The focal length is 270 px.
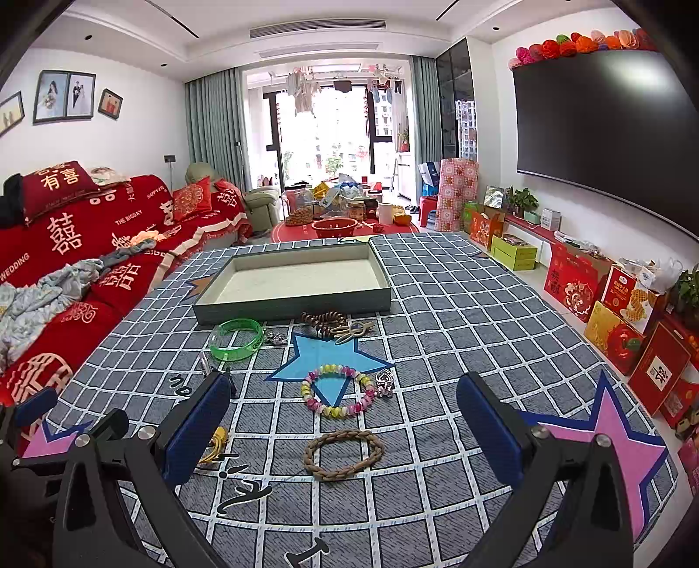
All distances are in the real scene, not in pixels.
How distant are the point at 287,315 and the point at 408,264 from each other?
271mm

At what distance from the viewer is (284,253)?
53.5 centimetres

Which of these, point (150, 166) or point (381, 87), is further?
point (381, 87)

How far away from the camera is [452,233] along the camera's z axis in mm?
684

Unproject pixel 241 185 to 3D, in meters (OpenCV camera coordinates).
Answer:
(-1.352, -1.521, 3.206)

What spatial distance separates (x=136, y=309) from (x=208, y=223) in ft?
4.996

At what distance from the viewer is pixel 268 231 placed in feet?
9.261

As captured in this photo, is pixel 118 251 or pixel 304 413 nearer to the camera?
pixel 304 413

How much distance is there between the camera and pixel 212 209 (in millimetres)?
2065

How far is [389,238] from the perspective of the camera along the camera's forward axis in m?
0.661

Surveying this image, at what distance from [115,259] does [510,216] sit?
2.980m

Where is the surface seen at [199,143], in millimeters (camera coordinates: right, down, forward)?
(-1924, -2083, 2814)

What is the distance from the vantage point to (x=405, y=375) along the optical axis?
264 mm

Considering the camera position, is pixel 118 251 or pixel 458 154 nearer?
pixel 118 251

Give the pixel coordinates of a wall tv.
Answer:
(612,140)

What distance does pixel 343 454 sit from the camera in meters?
0.190

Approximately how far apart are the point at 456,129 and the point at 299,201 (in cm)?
242.0

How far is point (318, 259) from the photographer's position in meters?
0.543
